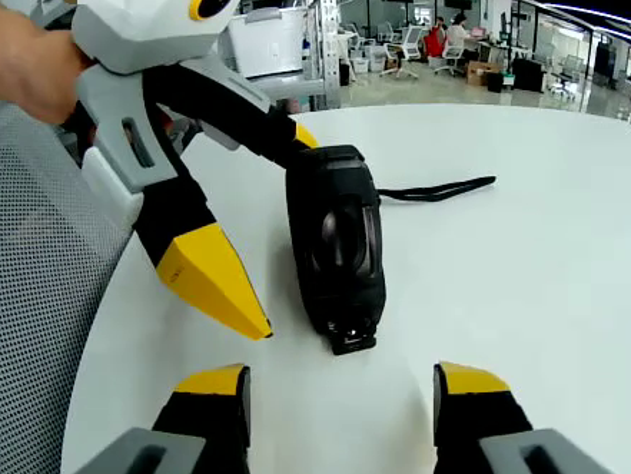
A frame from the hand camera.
The depth of the spot at pixel column 538, row 265 is 180 millimetres.
The spot at pixel column 397, row 354 appears at a camera distance of 151 millimetres.
The Euclidean distance from the tape measure at column 335, row 251 to the spot at pixel column 397, row 354 measures 69 millimetres.
